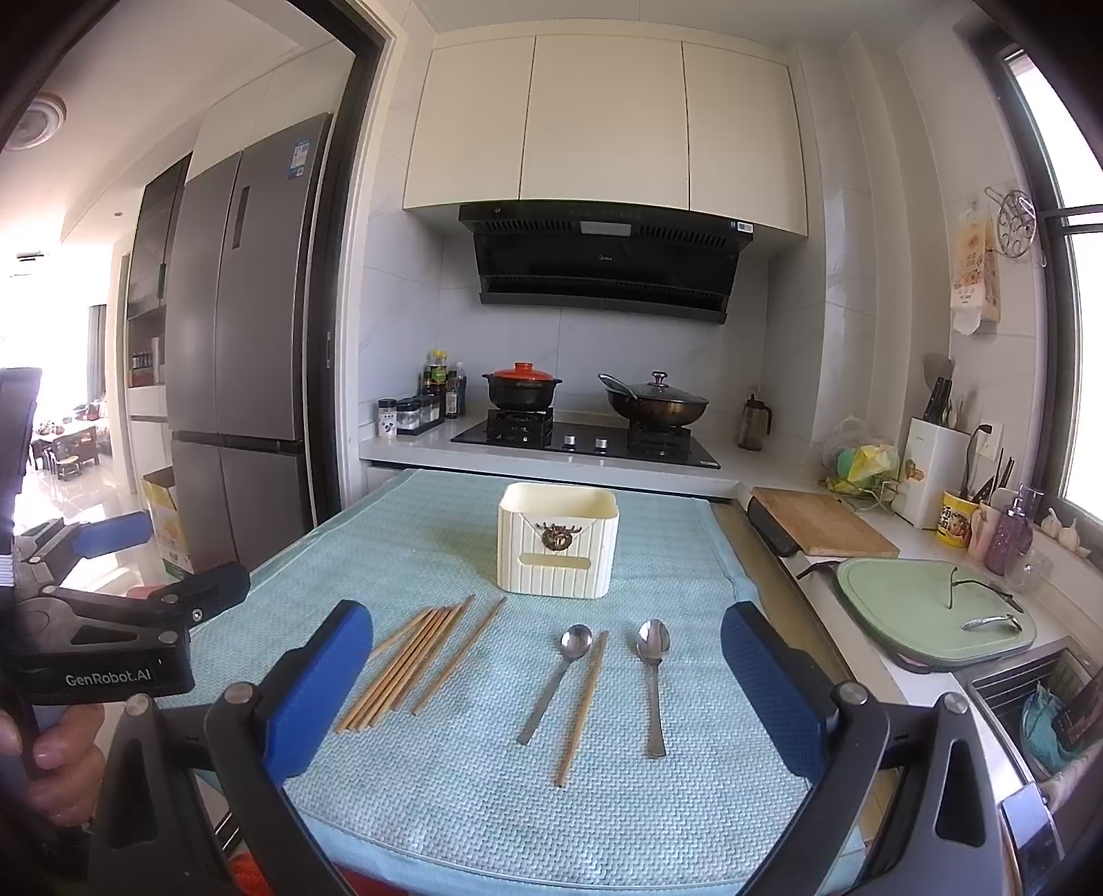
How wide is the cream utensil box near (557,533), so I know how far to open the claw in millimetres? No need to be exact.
157
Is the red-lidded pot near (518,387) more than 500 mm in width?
no
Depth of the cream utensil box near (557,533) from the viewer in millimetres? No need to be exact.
555
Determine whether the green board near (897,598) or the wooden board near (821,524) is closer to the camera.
green board
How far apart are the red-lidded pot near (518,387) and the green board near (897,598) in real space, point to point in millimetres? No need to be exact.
1104
